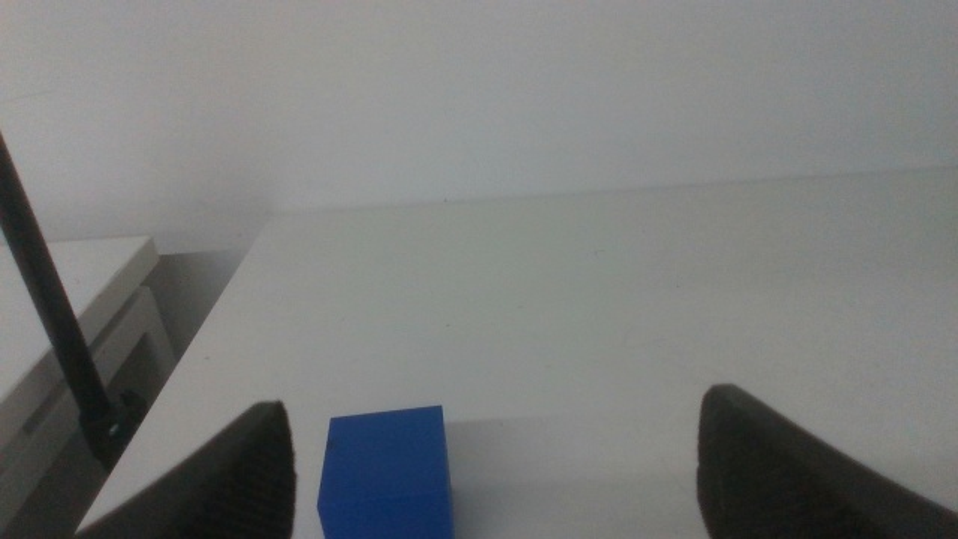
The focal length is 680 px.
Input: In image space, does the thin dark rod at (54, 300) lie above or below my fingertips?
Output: above
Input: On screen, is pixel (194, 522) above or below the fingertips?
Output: below
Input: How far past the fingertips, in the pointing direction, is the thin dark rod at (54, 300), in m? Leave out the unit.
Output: 0.320
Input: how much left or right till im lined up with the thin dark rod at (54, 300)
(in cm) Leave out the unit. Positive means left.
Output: 28.8
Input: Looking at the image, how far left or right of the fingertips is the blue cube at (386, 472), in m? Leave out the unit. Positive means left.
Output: 0.041
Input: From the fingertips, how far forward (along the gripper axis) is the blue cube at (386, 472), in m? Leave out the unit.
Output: 0.130
